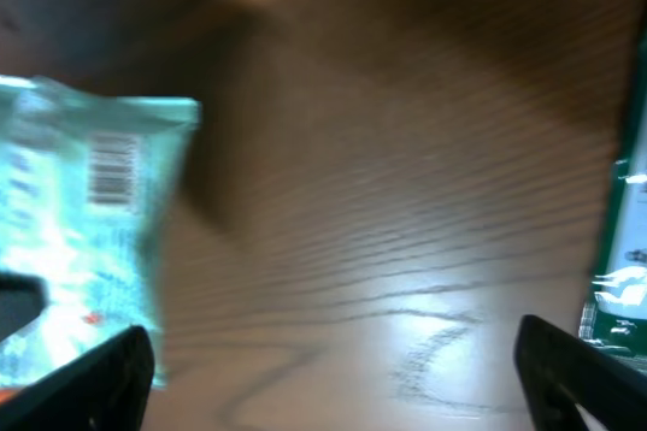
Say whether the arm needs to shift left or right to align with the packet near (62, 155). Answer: left
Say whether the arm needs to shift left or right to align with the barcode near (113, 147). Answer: left
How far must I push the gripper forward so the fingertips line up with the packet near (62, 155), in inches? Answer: 1.7 inches
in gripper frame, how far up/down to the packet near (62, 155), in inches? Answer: up by 1.5 inches
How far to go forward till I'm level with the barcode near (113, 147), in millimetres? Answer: 50 millimetres
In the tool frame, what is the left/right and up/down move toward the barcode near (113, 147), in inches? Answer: left by 2.7 inches and up by 1.5 inches
